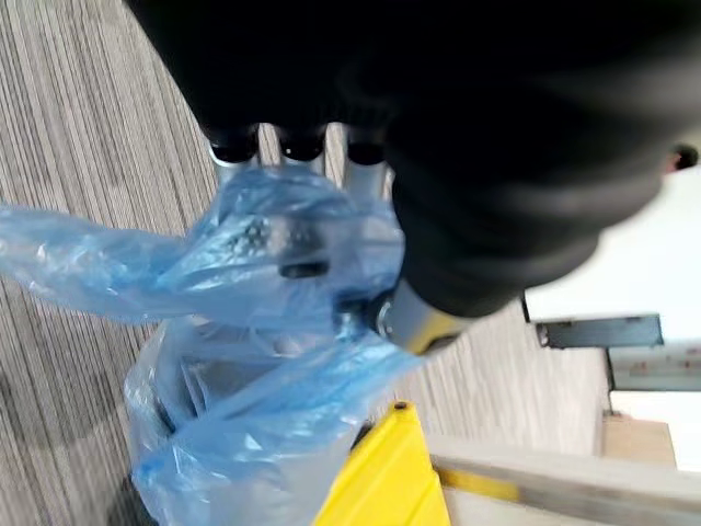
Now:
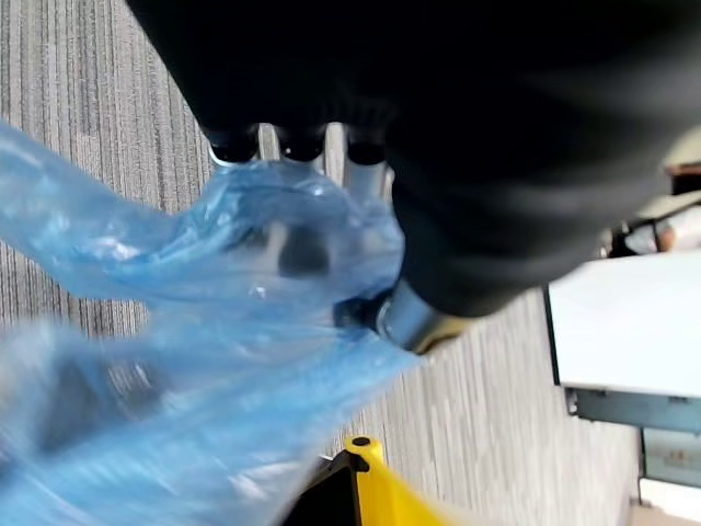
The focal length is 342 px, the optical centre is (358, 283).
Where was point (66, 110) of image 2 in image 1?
[90, 168]
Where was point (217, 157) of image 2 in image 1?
on the gripper
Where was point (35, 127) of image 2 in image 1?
[70, 190]
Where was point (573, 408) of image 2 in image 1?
[544, 340]
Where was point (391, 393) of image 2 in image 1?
hidden
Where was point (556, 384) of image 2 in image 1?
[528, 322]
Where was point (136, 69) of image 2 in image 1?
[138, 118]
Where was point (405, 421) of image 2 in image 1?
[408, 378]
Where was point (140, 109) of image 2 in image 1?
[150, 154]
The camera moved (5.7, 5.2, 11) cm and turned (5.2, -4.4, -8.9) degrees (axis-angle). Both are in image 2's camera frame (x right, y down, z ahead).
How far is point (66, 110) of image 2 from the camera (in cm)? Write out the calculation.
In image 1: (90, 168)
Lens distortion: small
Corrected for the turn = (90, 168) rotated by (-5.2, 4.4, 8.9) degrees = (154, 172)
Disparity in x = 154 - 66 = 88 px
Pixels from centre = 154 - 358 = -204 px
Depth = (focal length * move right - pixels from centre * move ahead) / disparity = (342 * 5.7 - (-204) * 11) / 88 = (1949.4 - (-2244)) / 88 = 4193.4 / 88 = 47.7 cm
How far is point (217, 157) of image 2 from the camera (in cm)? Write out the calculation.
In image 1: it moves with the camera, so can't triangulate
Estimated depth ≈ 12.8 cm
